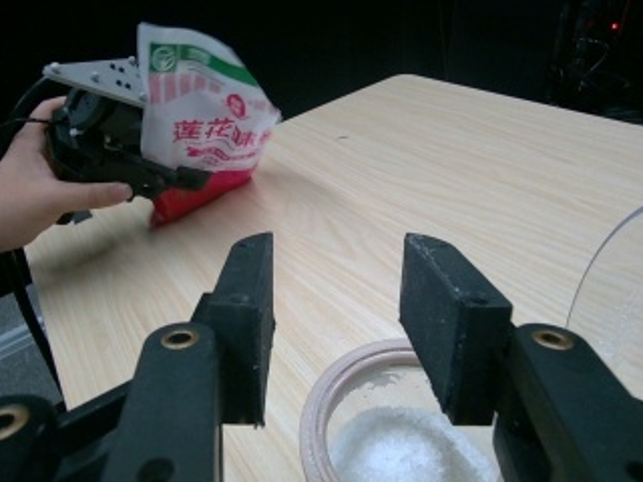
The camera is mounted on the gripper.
Need depth of pixel [479, 95] from the camera. Roughly is fine.
Answer:
24 inches
How far off is pixel [187, 217] from pixel [286, 242]? Roughly is fine.
Answer:
5 inches
Pixel [286, 242] vs pixel [342, 310], which is nearer the lens?
Answer:
pixel [342, 310]
Taking depth into account, what's the distance between pixel [338, 402] and pixel [509, 49]? Roughly is fine.
Answer:
62 inches
Give me the range from the camera to pixel [338, 402]. Roughly is fine.
Answer:
7 inches
How far into the scene is pixel [531, 454], counting from the camera? Roughly is fine.
Answer:
3 inches
I need the actual distance from pixel [342, 310] to pixel [479, 95], not the on-screen one. Roughly is fine.
Answer:
16 inches
